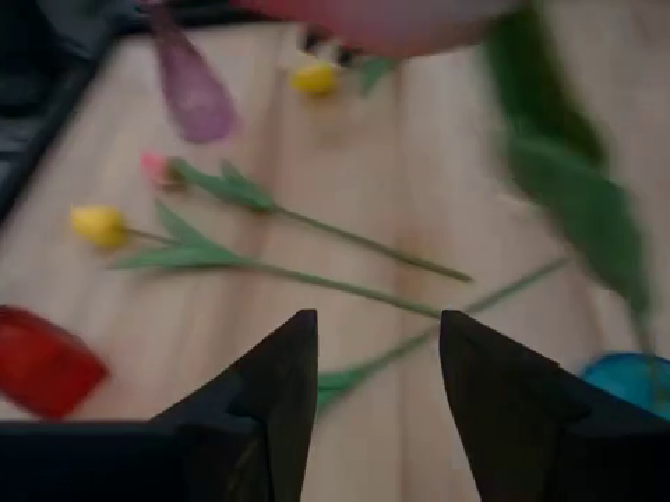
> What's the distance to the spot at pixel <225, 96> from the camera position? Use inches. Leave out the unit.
18.7
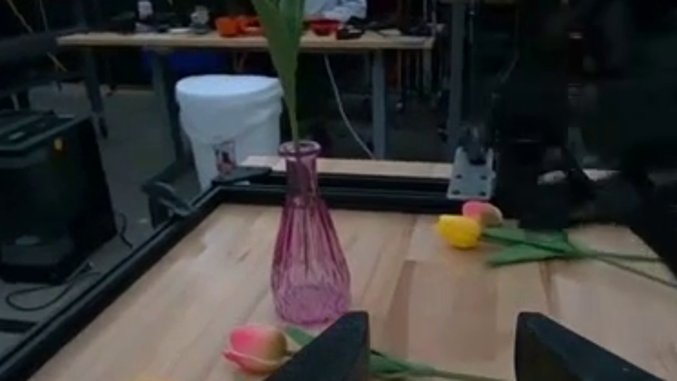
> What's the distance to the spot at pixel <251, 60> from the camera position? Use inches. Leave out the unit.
123.9
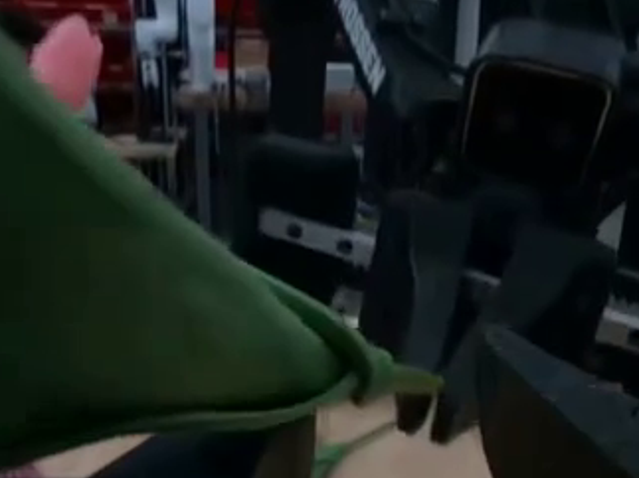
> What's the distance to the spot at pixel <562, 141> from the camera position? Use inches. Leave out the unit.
8.1
